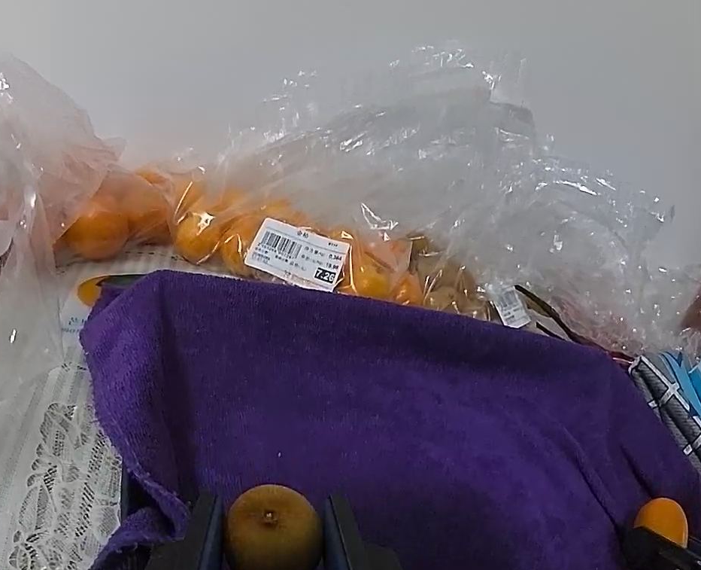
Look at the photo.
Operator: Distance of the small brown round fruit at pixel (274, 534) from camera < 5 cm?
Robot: Nope.
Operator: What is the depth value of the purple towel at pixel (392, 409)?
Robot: 21.8 cm.
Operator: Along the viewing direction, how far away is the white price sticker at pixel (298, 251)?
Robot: 28.6 cm.
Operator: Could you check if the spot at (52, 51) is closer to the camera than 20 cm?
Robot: Nope.
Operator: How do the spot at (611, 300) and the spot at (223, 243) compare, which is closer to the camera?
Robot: The spot at (223, 243).
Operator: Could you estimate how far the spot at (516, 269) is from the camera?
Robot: 35.2 cm.
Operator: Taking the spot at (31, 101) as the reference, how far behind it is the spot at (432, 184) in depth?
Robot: 21.2 cm.
